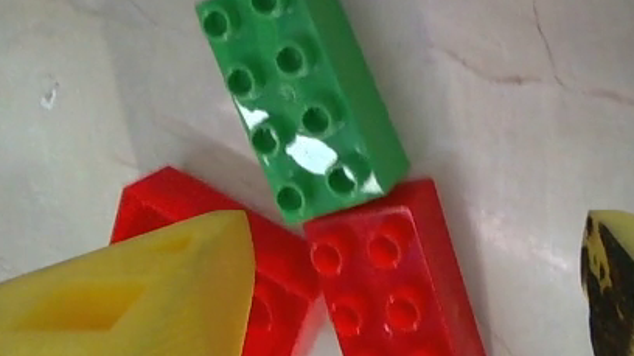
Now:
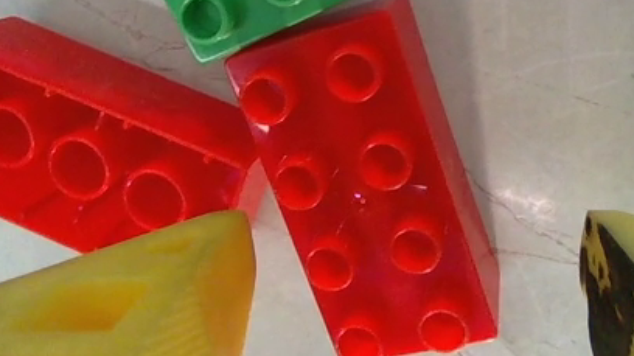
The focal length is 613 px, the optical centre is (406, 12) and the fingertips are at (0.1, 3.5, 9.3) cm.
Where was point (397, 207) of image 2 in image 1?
[411, 344]
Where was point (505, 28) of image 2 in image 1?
[503, 212]
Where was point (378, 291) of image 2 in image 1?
out of view
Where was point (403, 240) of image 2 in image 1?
out of view
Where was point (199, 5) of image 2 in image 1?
[288, 191]
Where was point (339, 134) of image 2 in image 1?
[374, 288]
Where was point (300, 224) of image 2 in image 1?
[347, 345]
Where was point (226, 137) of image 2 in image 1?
[300, 275]
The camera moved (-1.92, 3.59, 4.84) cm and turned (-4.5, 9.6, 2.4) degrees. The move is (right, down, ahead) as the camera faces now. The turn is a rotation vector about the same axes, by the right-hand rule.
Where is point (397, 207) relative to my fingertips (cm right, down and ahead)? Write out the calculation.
In image 1: (411, 344)
Lens distortion: small
With the camera's turn undone = (411, 344) rotated by (4.5, -9.6, -2.4) degrees = (322, 289)
Disparity in y = 289 - 207 = 82 px
Pixels from centre = 289 - 12 = 277 px
Depth = (focal length * move down - pixels from centre * move ahead) / disparity = (613 * 3.59 - 277 * 4.84) / 82 = (2200.67 - 1340.68) / 82 = 859.99 / 82 = 10.5 cm
Right of the camera = (x - centre x) * depth / focal length = (397 - 406) * 10.5 / 613 = -0.2 cm
Down from the camera = (y - centre y) * depth / focal length = (207 - 12) * 10.5 / 613 = 3.3 cm
Offset = (right, down, depth) - fingertips = (-0.2, 3.3, 10.5) - (0.1, 3.5, 9.3) = (-0.3, -0.2, 1.2) cm
Between the fingers? maybe
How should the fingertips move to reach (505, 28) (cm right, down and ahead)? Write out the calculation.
In image 1: (503, 212)
Lens distortion: small
With the camera's turn undone = (503, 212) rotated by (4.5, -9.6, -2.4) degrees = (405, 156)
Disparity in y = 156 - 28 = 128 px
Pixels from centre = 156 - 12 = 144 px
Depth = (focal length * move down - pixels from centre * move ahead) / disparity = (613 * 3.59 - 144 * 4.84) / 128 = (2200.67 - 696.96) / 128 = 1503.71 / 128 = 11.7 cm
Right of the camera = (x - centre x) * depth / focal length = (505 - 406) * 11.7 / 613 = 1.9 cm
Down from the camera = (y - centre y) * depth / focal length = (28 - 12) * 11.7 / 613 = 0.3 cm
Offset = (right, down, depth) - fingertips = (1.9, 0.3, 11.7) - (0.1, 3.5, 9.3) = (1.8, -3.2, 2.4) cm
Between the fingers? no
